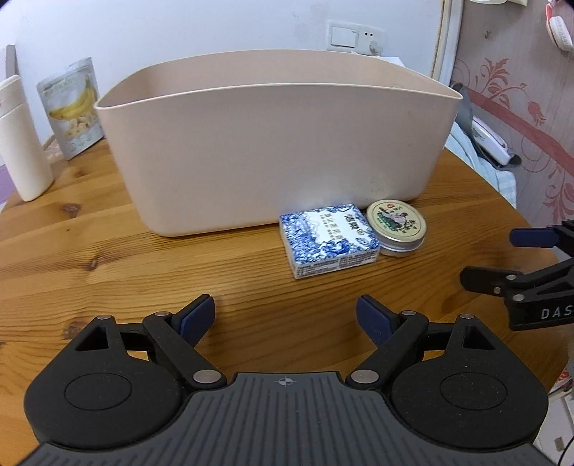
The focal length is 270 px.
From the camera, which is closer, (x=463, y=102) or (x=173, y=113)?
(x=173, y=113)

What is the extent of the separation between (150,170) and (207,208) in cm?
5.0

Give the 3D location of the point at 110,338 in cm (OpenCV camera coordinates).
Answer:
(-5.9, 3.5, 7.1)

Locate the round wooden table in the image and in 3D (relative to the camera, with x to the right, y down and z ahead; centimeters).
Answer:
[108, 258], at (-14.9, 2.0, 18.9)

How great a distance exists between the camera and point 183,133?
13.2cm

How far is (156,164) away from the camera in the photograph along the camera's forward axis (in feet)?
0.472

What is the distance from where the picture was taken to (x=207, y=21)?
0.428 m

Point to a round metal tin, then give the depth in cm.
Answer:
(397, 227), 19.5 cm

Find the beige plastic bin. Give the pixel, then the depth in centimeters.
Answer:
[273,143], 15.1 centimeters

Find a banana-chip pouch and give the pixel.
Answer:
[74,108]

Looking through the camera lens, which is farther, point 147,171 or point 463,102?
point 463,102

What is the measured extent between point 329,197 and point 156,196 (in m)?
0.125

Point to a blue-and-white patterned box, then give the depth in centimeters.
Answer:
[328, 243], 18.0 centimeters

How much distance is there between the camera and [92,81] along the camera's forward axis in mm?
317

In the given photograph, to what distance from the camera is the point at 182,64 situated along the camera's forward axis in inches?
9.89

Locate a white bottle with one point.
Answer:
(20,140)

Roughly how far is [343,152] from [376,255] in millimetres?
77

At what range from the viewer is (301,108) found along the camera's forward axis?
5.39 inches

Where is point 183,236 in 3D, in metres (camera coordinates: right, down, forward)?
(-0.083, 0.002, 0.208)

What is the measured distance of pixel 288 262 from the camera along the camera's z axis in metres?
0.193

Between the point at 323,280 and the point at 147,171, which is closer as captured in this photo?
the point at 147,171

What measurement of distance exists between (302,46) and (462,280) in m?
0.619

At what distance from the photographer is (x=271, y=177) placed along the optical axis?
0.560ft
